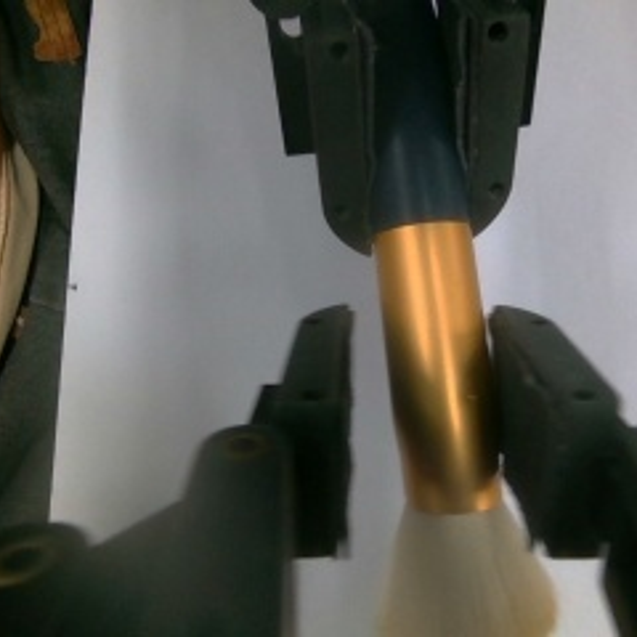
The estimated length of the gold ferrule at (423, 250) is 5cm.
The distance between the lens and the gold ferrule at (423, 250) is 9cm.
